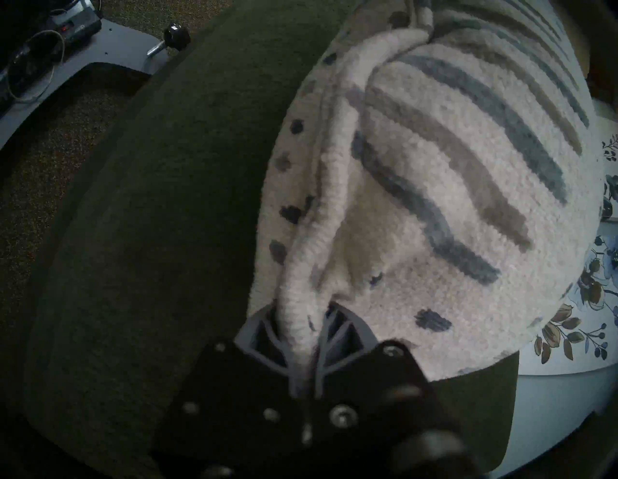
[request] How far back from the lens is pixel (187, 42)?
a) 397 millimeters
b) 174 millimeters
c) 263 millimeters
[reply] a
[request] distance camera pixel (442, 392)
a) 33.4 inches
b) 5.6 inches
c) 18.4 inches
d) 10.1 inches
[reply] c
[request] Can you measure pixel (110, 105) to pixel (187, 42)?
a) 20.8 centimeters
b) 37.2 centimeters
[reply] a
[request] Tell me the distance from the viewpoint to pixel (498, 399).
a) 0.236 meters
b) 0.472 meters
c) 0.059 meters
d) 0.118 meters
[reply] b
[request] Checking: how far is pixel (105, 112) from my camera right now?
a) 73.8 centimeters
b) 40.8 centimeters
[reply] b
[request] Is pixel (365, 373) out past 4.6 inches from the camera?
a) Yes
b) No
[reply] b
